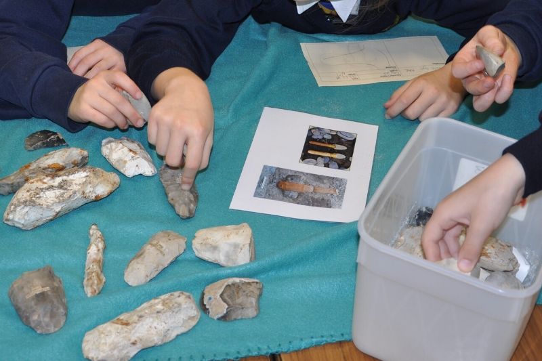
Looking through the camera, the white paper with handwriting at x=372, y=60 is about 141.6 cm away.
Between the surface at x=83, y=153 and the chalky white rock at x=141, y=328, the one closer to the camera is the chalky white rock at x=141, y=328.
The scene depth at the white flint flake at x=57, y=195 is 114.8 cm.
In this image, the depth of the surface at x=427, y=102 is roughly 128.6 cm.
